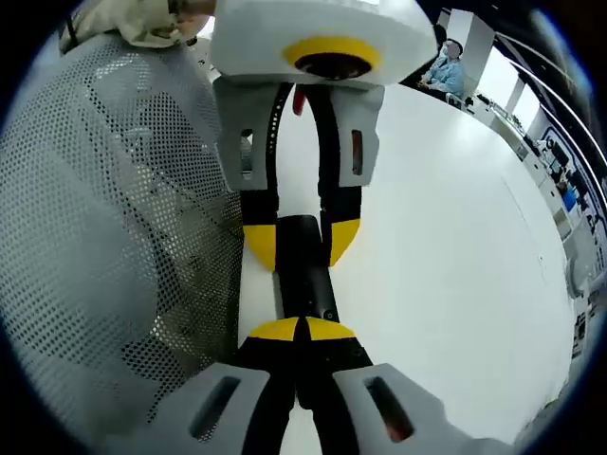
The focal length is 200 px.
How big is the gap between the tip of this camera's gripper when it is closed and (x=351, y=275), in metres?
0.048

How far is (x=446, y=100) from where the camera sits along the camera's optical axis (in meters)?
1.262

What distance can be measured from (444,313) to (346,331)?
13.4 cm

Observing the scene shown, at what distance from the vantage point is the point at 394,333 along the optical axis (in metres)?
0.136

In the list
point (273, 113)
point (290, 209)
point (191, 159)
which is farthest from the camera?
point (290, 209)

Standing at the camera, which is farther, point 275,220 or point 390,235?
point 390,235

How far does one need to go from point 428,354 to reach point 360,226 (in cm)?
14.2

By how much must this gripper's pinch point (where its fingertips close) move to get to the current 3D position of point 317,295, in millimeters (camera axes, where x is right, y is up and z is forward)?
(0, 8, 8)

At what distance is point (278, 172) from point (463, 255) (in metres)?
0.240

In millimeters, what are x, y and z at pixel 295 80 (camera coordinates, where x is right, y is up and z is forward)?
(-3, 70, 75)

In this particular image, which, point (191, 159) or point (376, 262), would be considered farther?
point (376, 262)

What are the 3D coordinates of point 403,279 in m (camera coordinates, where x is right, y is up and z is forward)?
(0.093, -0.047, 0.162)

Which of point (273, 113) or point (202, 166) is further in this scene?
point (202, 166)

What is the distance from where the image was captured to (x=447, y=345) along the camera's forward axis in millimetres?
127

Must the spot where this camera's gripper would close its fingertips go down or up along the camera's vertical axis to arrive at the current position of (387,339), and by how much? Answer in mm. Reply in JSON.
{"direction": "down", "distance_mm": 35}

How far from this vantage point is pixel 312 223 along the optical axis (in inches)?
6.45

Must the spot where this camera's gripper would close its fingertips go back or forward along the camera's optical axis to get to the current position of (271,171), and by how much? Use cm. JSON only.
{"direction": "back", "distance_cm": 1.9}

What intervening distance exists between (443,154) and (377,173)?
0.647 ft

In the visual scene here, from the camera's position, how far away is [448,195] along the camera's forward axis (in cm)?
22.8

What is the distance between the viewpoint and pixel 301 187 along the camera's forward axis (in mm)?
206

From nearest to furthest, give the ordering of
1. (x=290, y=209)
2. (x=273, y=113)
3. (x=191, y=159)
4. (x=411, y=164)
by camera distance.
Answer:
(x=273, y=113) → (x=191, y=159) → (x=290, y=209) → (x=411, y=164)

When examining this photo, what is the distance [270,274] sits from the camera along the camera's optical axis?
155 millimetres

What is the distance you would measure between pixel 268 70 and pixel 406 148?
290 mm

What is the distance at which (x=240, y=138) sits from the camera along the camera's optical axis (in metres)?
0.093

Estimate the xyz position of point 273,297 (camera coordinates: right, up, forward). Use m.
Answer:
(-0.022, -0.053, 0.146)

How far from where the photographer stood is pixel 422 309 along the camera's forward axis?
0.482ft

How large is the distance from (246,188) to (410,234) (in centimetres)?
16.8
